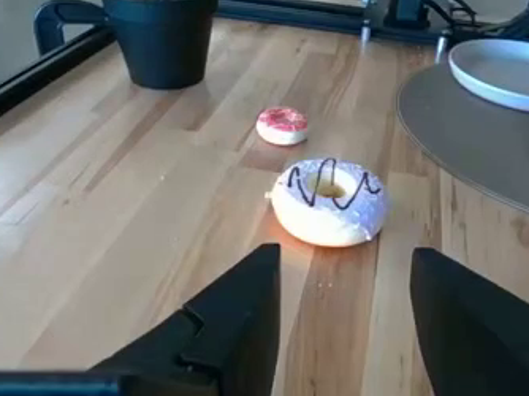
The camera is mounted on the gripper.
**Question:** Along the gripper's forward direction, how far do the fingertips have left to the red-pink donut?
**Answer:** 38.3 centimeters.

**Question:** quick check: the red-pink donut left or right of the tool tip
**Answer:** Left.

